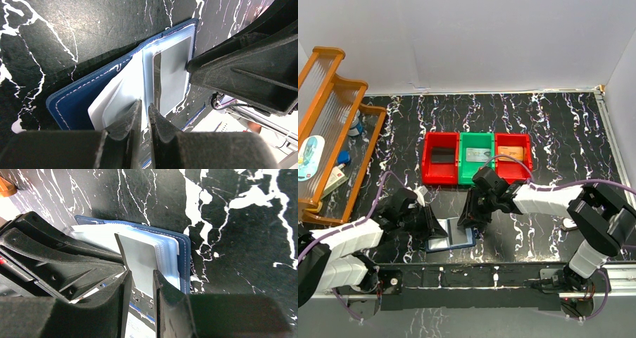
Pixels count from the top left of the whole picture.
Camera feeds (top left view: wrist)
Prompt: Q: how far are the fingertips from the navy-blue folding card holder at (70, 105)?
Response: Around 0.071 metres to the navy-blue folding card holder at (70, 105).

